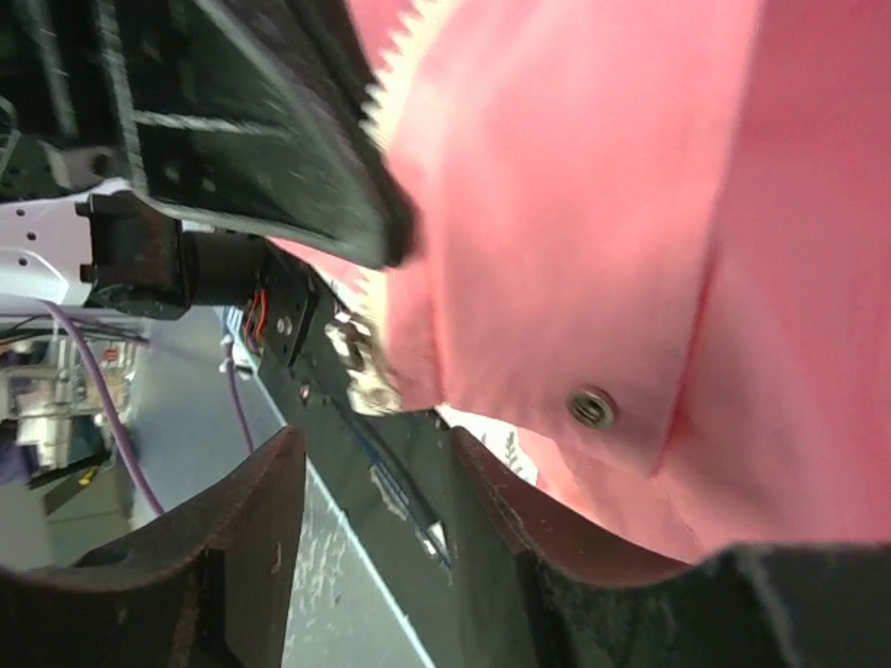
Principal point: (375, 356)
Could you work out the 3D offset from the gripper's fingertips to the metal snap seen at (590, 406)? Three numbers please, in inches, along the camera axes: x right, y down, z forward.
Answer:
1.8, -0.3, -0.8
